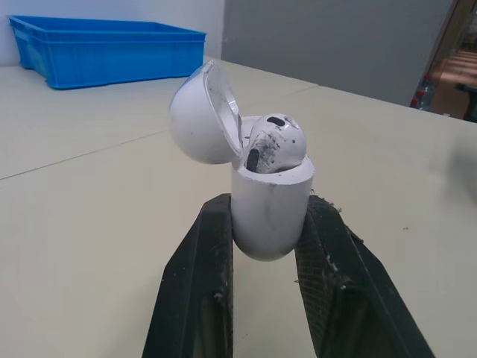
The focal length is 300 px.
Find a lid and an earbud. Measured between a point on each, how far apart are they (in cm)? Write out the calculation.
Lid: pixel (206, 122), depth ≈ 6.4 cm
Earbud: pixel (277, 145), depth ≈ 6.7 cm
Difference across the image ≈ 1.7 cm
Depth difference = 6.7 - 6.4 = 0.3 cm
Distance = √(difference across the image² + depth difference²) = √(1.7² + 0.3²) = 1.7 cm
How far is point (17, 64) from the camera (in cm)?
53.8
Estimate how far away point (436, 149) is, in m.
0.363
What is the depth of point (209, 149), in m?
0.067
